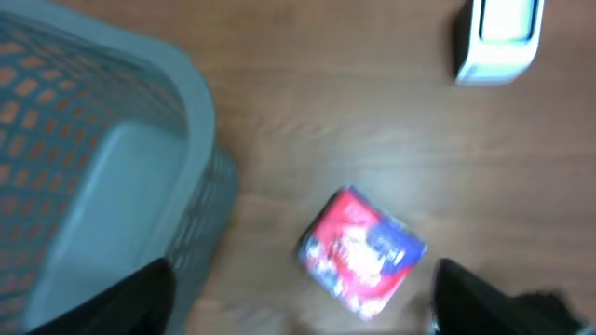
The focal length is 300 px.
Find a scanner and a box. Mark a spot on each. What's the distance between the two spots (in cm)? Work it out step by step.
Scanner: pixel (498, 38), depth ≈ 40.7 cm
Box: pixel (363, 251), depth ≈ 38.8 cm
Gap in the image plane ≈ 34.0 cm
Depth gap = 40.7 - 38.8 = 1.9 cm
Distance = √(gap in the image plane² + depth gap²) = √(34.0² + 1.9²) = 34.1 cm
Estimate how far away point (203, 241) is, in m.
0.336
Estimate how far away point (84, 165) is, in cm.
44.9
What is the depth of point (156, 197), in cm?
45.6
